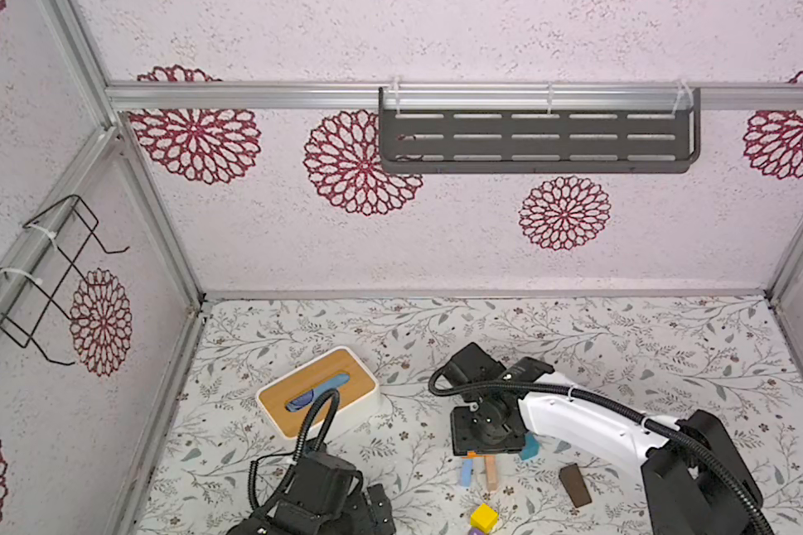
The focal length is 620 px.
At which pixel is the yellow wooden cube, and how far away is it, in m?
(485, 519), 0.921 m
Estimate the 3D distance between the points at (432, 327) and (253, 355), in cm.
34.0
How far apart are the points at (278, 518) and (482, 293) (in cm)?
71.1
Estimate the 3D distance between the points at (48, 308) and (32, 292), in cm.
2.5
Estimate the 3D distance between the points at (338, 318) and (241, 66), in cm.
46.6
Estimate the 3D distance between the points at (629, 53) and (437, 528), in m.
0.768
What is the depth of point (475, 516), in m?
0.926
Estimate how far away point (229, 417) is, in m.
1.055
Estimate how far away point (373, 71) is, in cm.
93.3
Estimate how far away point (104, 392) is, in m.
0.986
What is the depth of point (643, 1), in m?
0.862
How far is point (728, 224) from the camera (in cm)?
116.6
